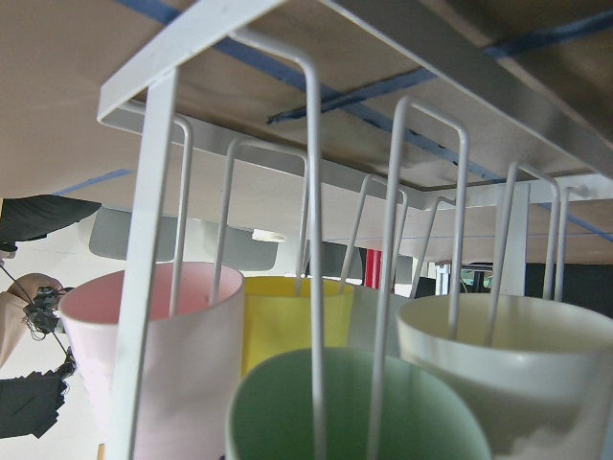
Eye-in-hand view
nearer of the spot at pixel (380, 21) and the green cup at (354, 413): The spot at pixel (380, 21)
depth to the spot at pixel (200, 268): 23.3 cm
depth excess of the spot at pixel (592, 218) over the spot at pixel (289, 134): 16.0 cm
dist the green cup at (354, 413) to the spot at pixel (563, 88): 13.9 cm
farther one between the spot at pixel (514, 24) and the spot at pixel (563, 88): The spot at pixel (563, 88)
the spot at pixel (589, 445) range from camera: 14.3 cm
